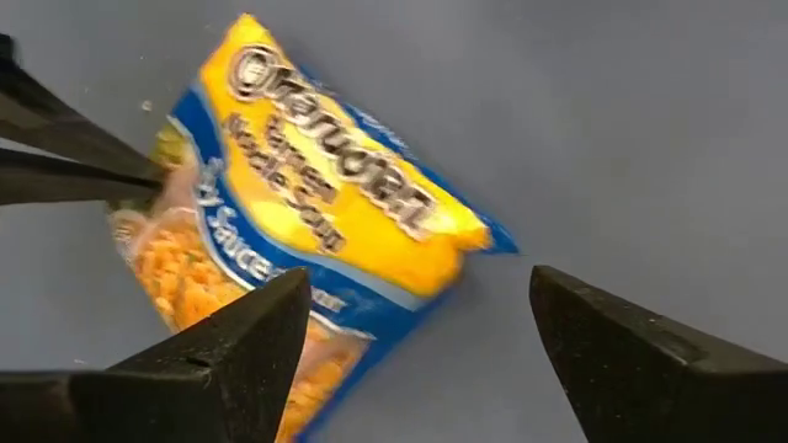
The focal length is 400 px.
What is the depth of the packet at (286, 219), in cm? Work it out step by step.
True size ≈ 10.7 cm
Edges: (171, 327), (384, 128)
Apparent size = √((384 - 171)² + (327 - 128)²) = 291 px
Distance from the camera = focal length · true size / apparent size = 400 · 10.7 / 291 = 14.7 cm
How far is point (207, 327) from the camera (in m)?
0.071
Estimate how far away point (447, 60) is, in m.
0.164
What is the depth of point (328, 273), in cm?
13.1
